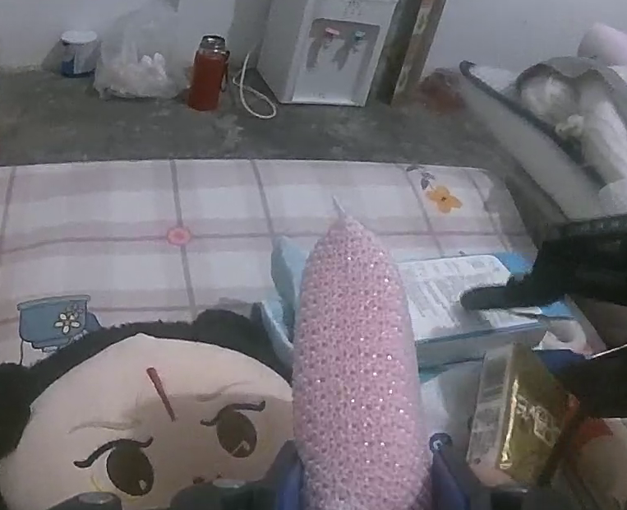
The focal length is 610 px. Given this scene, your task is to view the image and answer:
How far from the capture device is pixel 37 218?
461mm

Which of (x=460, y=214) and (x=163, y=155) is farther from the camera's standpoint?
(x=163, y=155)

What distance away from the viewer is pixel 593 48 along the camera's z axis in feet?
5.01

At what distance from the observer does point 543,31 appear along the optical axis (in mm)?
1975

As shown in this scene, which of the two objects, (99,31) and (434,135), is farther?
(434,135)

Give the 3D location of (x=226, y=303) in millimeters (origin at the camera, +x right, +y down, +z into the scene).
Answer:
(-61, 34, 430)

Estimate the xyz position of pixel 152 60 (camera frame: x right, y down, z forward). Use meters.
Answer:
(-0.427, -0.514, 1.529)

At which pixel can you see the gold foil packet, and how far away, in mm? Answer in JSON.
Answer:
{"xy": [529, 413], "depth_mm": 278}

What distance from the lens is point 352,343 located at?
5.71 inches

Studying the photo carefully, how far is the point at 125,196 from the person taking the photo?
497mm

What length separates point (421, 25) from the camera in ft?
5.56

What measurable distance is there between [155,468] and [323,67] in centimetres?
155.5

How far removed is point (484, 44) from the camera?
1942 mm

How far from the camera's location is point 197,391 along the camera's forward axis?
0.786 ft

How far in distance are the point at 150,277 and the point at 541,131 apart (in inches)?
15.84

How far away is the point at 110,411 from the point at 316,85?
1553 mm

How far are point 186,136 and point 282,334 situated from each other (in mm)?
1225

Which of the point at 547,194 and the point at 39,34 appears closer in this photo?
the point at 547,194

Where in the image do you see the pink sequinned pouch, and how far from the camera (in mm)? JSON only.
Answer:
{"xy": [357, 380], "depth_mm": 139}
